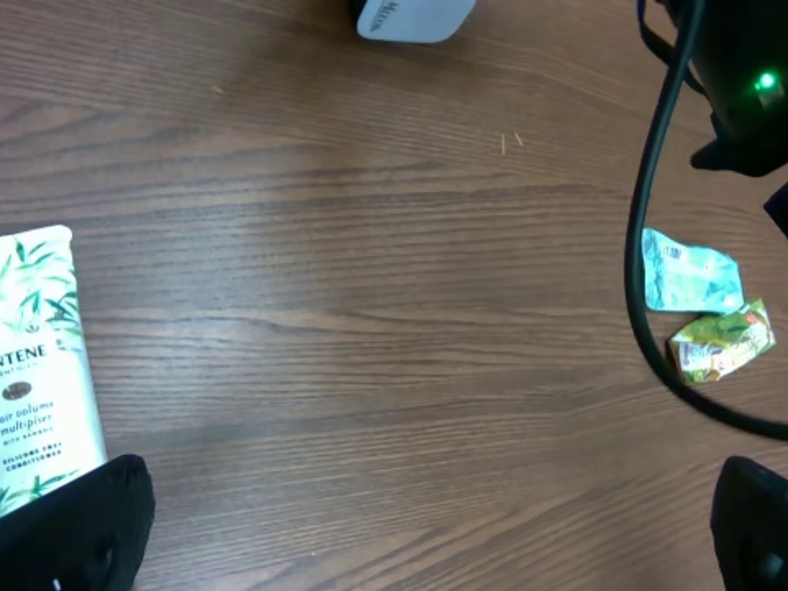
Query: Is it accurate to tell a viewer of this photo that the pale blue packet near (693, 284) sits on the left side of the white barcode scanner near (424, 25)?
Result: No
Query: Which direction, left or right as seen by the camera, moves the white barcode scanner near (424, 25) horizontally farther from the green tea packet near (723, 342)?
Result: Left
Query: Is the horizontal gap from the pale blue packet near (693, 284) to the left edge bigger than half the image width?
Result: Yes
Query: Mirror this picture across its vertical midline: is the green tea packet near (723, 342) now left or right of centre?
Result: Left
